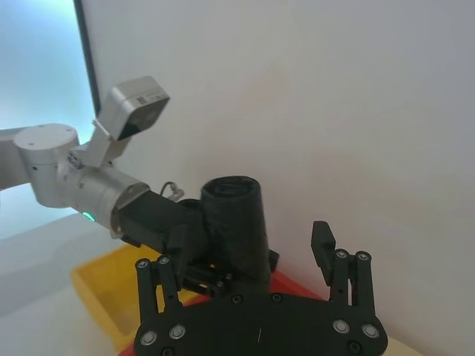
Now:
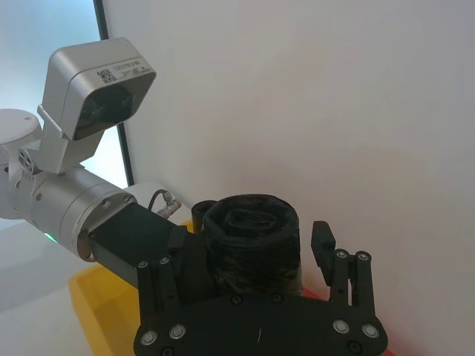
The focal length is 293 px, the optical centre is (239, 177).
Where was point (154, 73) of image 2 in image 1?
[168, 98]
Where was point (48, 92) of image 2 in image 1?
[101, 110]
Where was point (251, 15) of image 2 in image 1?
[228, 54]
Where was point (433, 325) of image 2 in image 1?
hidden
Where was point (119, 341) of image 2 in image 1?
[115, 325]
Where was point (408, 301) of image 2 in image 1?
hidden
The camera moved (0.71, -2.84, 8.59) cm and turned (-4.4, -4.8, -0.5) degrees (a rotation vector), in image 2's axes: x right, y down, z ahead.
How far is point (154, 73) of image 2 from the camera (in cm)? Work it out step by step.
Same point in image 1: (168, 98)
Lens distortion: small
With the camera's turn undone = (168, 98) rotated by (4.4, 4.8, 0.5) degrees = (193, 74)
Shift in x = 193 - 154 = 39 px
Pixels from centre = 193 - 239 = -46 px
Depth = (focal length × move right - pixels from centre × move ahead) / shift = (293 × 0.71 - (-46) × 8.59) / 39 = (208.03 - (-395.14)) / 39 = 603.17 / 39 = 15.5 cm
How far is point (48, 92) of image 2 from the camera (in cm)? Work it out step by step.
Same point in image 1: (101, 110)
Lens distortion: small
With the camera's turn undone = (101, 110) rotated by (4.4, 4.8, 0.5) degrees = (128, 88)
Shift in x = 128 - 48 = 80 px
Pixels from centre = 128 - 239 = -111 px
Depth = (focal length × move right - pixels from centre × move ahead) / shift = (293 × 0.71 - (-111) × 8.59) / 80 = (208.03 - (-953.49)) / 80 = 1161.52 / 80 = 14.5 cm
